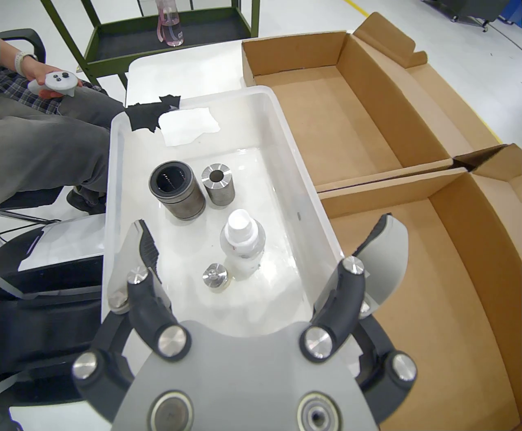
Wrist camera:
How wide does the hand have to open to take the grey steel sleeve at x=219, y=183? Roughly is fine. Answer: Approximately 4 cm.
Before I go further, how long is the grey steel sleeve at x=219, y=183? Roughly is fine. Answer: My estimate is 6 cm.
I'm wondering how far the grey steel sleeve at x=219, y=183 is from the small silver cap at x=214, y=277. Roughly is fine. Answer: Best guess: 11 cm.
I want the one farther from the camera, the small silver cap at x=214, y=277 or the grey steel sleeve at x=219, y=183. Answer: The grey steel sleeve lies farther out.
